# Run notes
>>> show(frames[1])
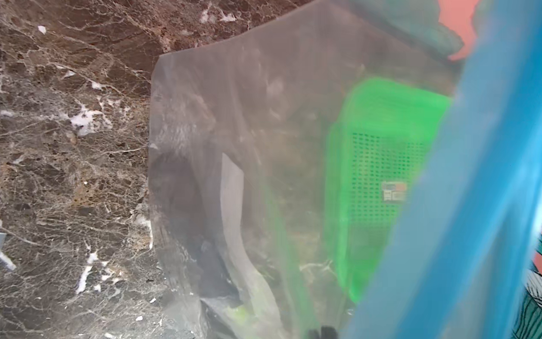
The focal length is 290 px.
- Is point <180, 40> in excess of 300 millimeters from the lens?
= Yes.
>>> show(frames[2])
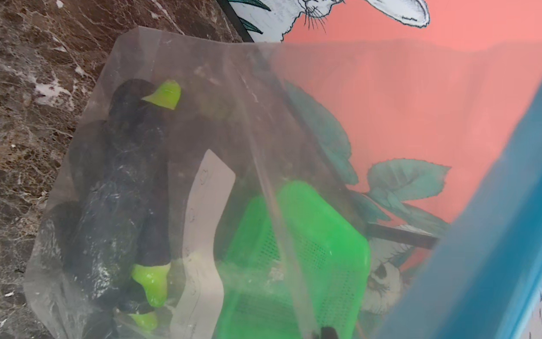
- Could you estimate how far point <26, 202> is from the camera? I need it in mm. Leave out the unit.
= 334
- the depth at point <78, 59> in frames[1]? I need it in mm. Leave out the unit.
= 333
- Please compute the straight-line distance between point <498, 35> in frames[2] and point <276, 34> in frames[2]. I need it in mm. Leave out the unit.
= 342
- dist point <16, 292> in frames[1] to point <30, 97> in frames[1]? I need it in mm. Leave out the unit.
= 171
